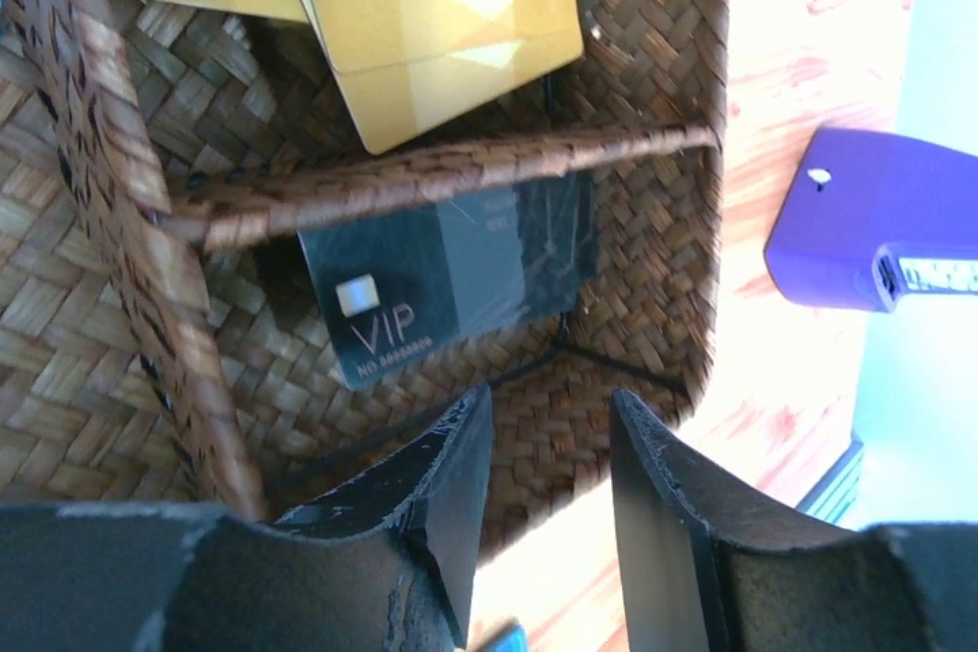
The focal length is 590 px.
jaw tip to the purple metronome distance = 30 cm.
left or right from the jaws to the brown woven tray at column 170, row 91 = Left.
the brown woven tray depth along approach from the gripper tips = 5 cm.
